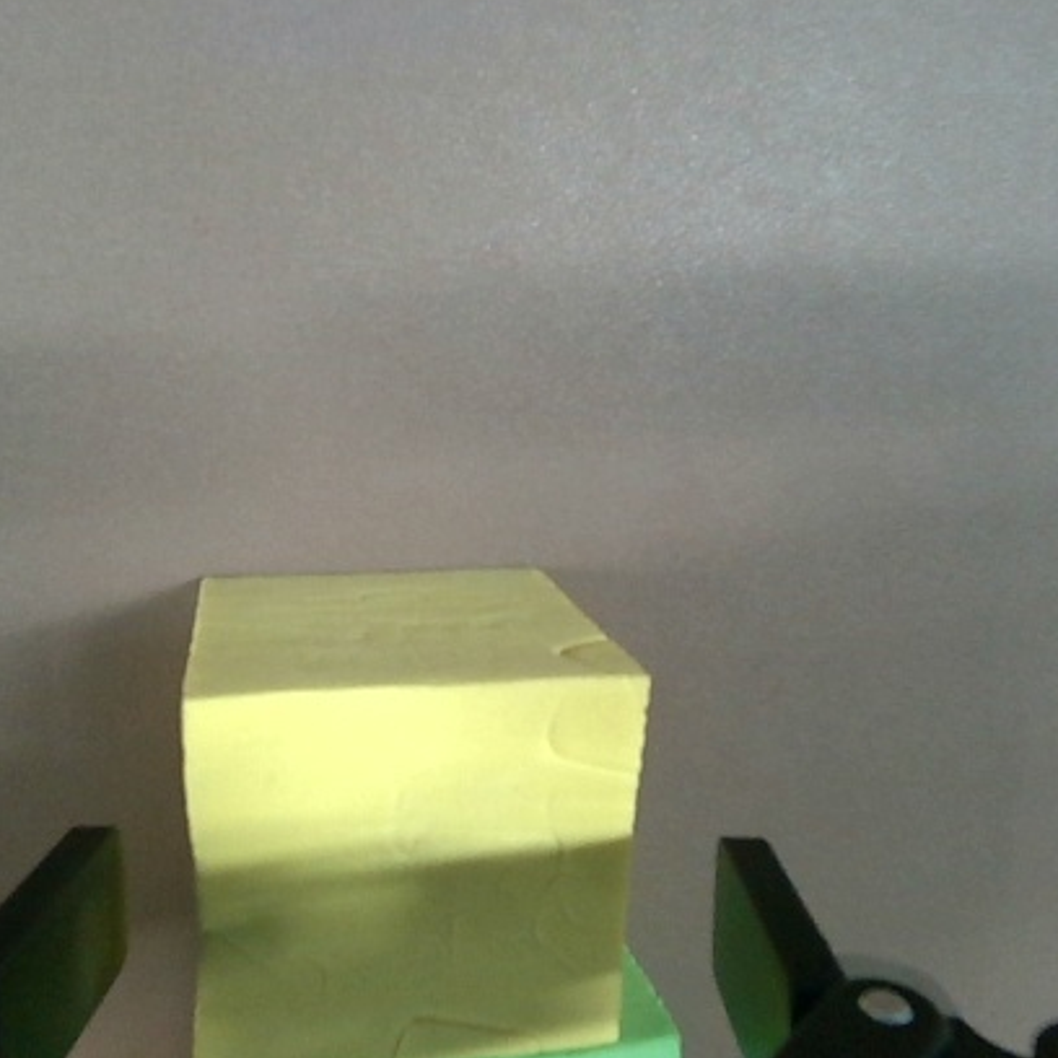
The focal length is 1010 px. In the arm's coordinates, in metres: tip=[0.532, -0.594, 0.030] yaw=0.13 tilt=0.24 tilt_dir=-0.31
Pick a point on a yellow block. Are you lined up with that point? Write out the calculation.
Yellow block: pixel (416, 851)
Spot straight below the gripper: (422, 888)
Error right in the image ≈ -0.005 m
Error up in the image ≈ 0.024 m
Image right, in the arm's axes = (cos(yaw), sin(yaw)) = (cos(0.13), sin(0.13)) = (0.992, 0.130)
Image up, in the arm's axes = (-sin(yaw), cos(yaw)) = (-0.130, 0.992)
Move = error right · image right + error up · image up = -0.005 · (0.992, 0.130) + 0.024 · (-0.130, 0.992) = (-0.008, 0.023) m
Goal = tip + move = (0.532, -0.594) + (-0.008, 0.023) = (0.524, -0.571) m
Distance to move = √((-0.008)² + 0.023²) = 0.024 m
Lined up (within 0.02 m)? 0.024 ≥ 0.02, so no
